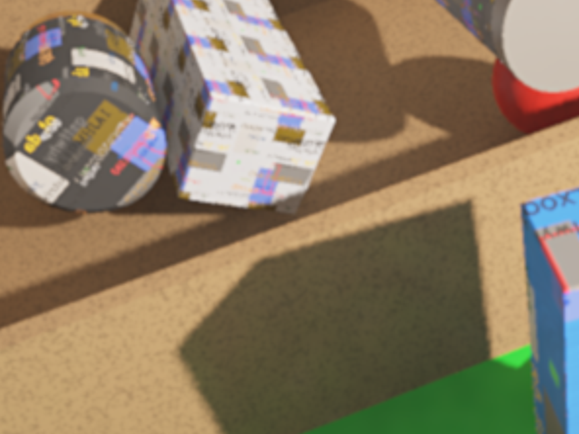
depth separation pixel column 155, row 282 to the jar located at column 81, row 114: 14.6 centimetres
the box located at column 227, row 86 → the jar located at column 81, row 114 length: 8.0 centimetres
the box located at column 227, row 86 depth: 50.6 centimetres
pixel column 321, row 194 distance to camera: 56.3 centimetres
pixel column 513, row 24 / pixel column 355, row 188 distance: 16.5 centimetres
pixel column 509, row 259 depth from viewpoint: 39.9 centimetres
